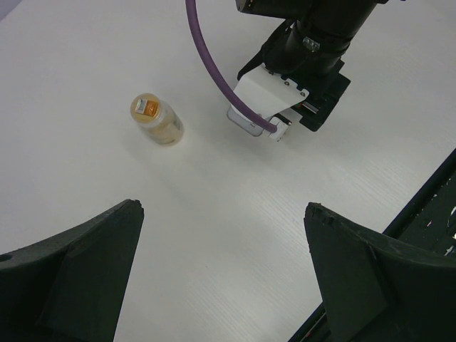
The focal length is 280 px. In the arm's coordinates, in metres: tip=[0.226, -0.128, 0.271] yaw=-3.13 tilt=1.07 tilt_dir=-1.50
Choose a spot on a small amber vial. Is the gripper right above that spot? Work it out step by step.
Small amber vial: pixel (155, 120)
Going straight down, the gripper lands at: (244, 218)
Gap right in the image ≈ -0.101 m
Gap up in the image ≈ 0.116 m
Image right, in the arm's axes = (cos(yaw), sin(yaw)) = (cos(-3.13), sin(-3.13)) = (-1.000, -0.012)
Image up, in the arm's axes = (-sin(yaw), cos(yaw)) = (0.012, -1.000)
Move = gap right * image right + gap up * image up = -0.101 * (-1.000, -0.012) + 0.116 * (0.012, -1.000) = (0.102, -0.115) m
Target = tip + move = (0.226, -0.128) + (0.102, -0.115) = (0.328, -0.243) m
Distance to move = sqrt(0.102^2 + (-0.115)^2) = 0.154 m
Lined up (within 0.02 m)? 0.154 >= 0.02, so no
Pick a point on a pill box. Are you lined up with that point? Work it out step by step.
Pill box: pixel (246, 123)
Going straight down, the gripper lands at: (244, 218)
Gap right in the image ≈ 0.010 m
Gap up in the image ≈ 0.088 m
Image right, in the arm's axes = (cos(yaw), sin(yaw)) = (cos(-3.13), sin(-3.13)) = (-1.000, -0.012)
Image up, in the arm's axes = (-sin(yaw), cos(yaw)) = (0.012, -1.000)
Move = gap right * image right + gap up * image up = 0.010 * (-1.000, -0.012) + 0.088 * (0.012, -1.000) = (-0.009, -0.088) m
Target = tip + move = (0.226, -0.128) + (-0.009, -0.088) = (0.217, -0.216) m
Distance to move = sqrt((-0.009)^2 + (-0.088)^2) = 0.088 m
Lined up (within 0.02 m)? 0.088 >= 0.02, so no
